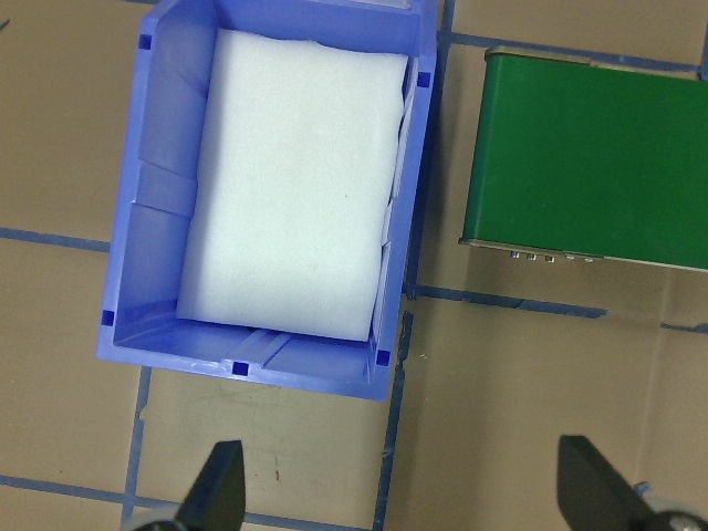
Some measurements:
Guess how far the point at column 396, row 407 is from the lens. Answer: About 48.3 centimeters.
Guess how far the point at column 295, row 416 is from the lens. Answer: About 48.6 centimeters.
Guess how far the point at column 72, row 394 is from the lens. Answer: About 49.2 centimeters.
Guess how far the point at column 305, row 290 is from the lens. Answer: About 45.1 centimeters.
Guess how far the point at column 250, row 299 is from the lens. Answer: About 45.1 centimeters.
